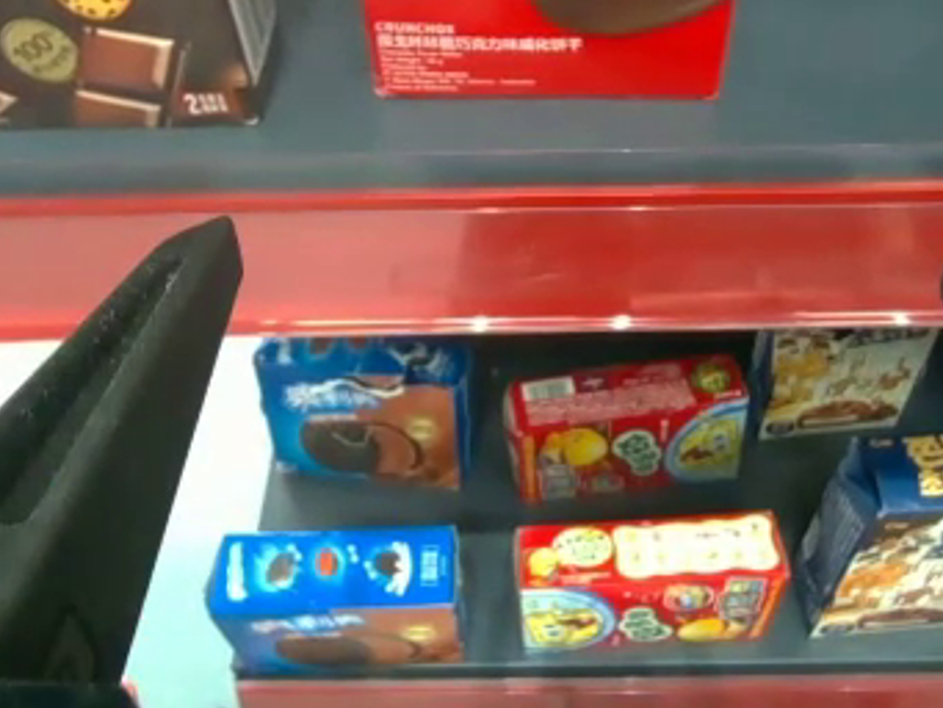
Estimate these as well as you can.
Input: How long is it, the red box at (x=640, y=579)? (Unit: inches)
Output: About 5.6 in.
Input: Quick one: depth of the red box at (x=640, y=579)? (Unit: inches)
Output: Close to 18.9 in.
